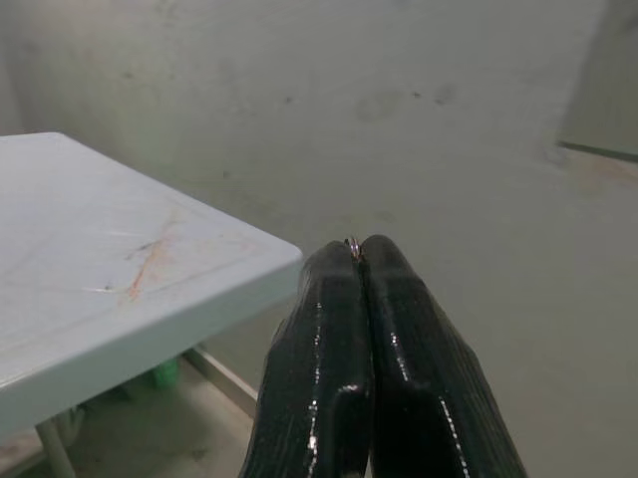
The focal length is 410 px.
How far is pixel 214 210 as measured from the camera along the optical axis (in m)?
0.468

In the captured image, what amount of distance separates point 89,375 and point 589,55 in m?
0.519

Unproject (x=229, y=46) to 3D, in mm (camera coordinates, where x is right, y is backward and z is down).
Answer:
(-167, -781, -355)

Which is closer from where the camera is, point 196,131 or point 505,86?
point 505,86

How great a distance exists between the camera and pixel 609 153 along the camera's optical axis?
1.366 feet

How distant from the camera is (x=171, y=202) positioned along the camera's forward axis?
49.0 cm

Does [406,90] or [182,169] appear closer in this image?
[406,90]

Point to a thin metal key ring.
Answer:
[351, 242]

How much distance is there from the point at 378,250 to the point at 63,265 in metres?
0.351

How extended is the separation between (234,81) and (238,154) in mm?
141

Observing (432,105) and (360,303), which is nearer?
(360,303)

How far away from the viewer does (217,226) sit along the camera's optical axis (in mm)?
428

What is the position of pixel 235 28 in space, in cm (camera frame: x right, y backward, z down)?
(-15.2, -76.5, -38.1)

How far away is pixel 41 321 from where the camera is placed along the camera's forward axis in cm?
28.2

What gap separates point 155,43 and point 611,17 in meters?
0.839

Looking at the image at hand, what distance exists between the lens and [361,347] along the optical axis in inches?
2.47

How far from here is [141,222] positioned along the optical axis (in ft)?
1.434

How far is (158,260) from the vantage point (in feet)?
1.177
